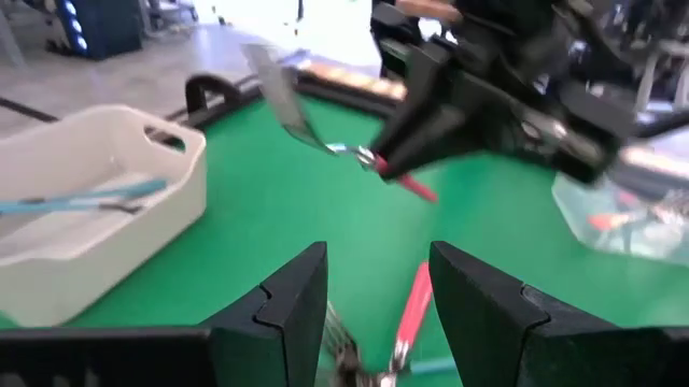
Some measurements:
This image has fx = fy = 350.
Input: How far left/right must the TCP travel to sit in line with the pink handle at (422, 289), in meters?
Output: Right by 0.06 m
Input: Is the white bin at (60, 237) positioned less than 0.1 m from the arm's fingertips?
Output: No
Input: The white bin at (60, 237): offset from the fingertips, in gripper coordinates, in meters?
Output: Left by 0.28 m / down by 0.09 m / forward by 0.19 m
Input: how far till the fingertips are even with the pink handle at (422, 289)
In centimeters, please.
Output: About 17 cm
